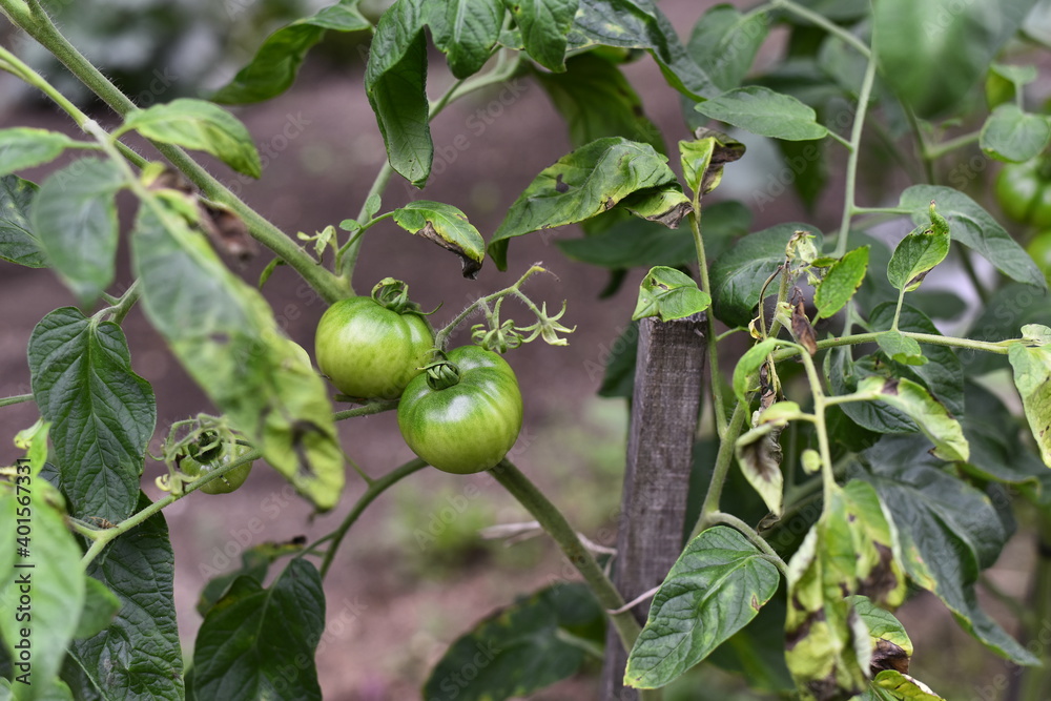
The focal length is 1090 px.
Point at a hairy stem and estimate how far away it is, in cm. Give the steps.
Position in the image: (569, 545)
Edges: (501, 461), (638, 634)
Span in pixels = sqrt((638 - 501)**2 + (634 - 461)**2) = 221 px
Actual span ~ 10.5 cm
Distance from the camera = focal length * actual span / span in pixels = 1090 * 10.5 / 221 = 51.8 cm
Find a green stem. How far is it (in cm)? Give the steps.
Position in the image: (707, 321)
Edges: (695, 192), (720, 436)
Span in pixels = sqrt((720 - 695)**2 + (436 - 192)**2) = 245 px
Actual span ~ 10.3 cm
Distance from the camera = focal length * actual span / span in pixels = 1090 * 10.3 / 245 = 45.8 cm
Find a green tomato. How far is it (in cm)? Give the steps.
Position in the image: (464, 414)
Edges: (416, 454), (514, 372)
Span in pixels = sqrt((514 - 416)**2 + (454 - 372)**2) = 128 px
Actual span ~ 5.2 cm
Distance from the camera = focal length * actual span / span in pixels = 1090 * 5.2 / 128 = 44.3 cm
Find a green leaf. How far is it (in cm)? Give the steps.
Position in the image: (239, 352)
Edges: (140, 209), (337, 499)
Span in pixels = sqrt((337 - 140)**2 + (499 - 209)**2) = 351 px
Actual span ~ 10.6 cm
Distance from the camera = focal length * actual span / span in pixels = 1090 * 10.6 / 351 = 32.9 cm
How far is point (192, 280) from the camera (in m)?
0.325
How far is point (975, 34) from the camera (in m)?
0.341
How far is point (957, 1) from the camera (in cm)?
34.2
